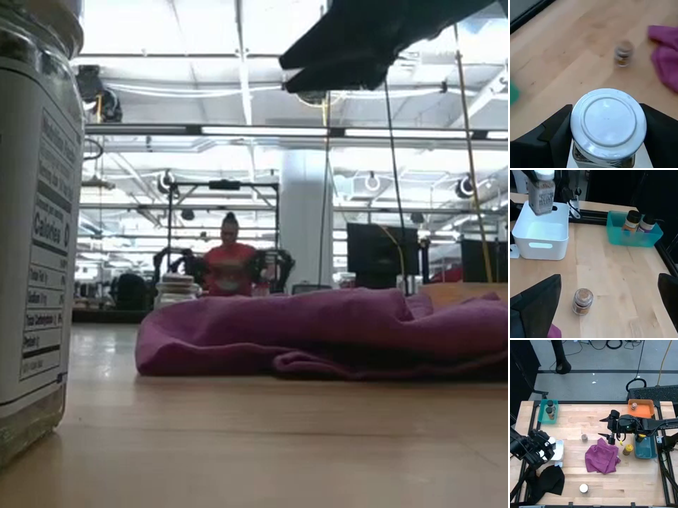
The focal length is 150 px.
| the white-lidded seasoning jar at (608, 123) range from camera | 8.5 cm |
